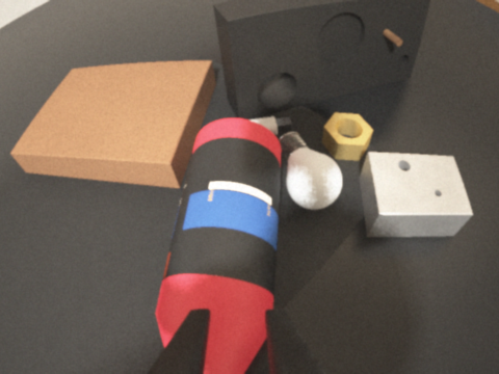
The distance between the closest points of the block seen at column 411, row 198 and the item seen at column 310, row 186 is 1.8 cm.
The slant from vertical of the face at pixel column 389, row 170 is 90 deg.
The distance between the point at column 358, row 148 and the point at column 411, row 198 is 5.8 cm.
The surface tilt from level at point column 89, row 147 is 0 deg.
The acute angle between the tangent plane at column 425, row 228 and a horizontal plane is 90 deg.
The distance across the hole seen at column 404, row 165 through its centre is 0.9 cm.
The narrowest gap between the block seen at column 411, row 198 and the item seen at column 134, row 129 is 12.5 cm.
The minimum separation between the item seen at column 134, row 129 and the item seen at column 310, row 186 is 6.5 cm.
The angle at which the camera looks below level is 54 deg.
